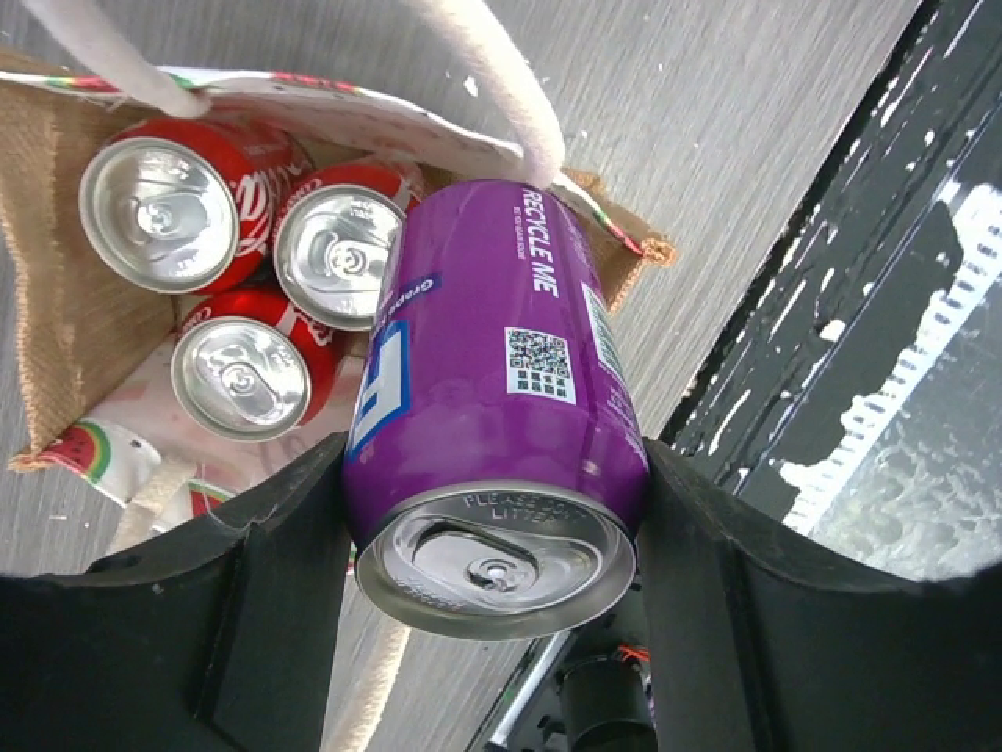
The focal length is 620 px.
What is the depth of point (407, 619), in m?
0.127
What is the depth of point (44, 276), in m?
0.198
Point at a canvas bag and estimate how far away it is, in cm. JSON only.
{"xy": [63, 314], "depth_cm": 21.1}
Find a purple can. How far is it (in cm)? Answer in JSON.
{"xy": [487, 361], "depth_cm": 11.4}
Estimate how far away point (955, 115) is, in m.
0.328
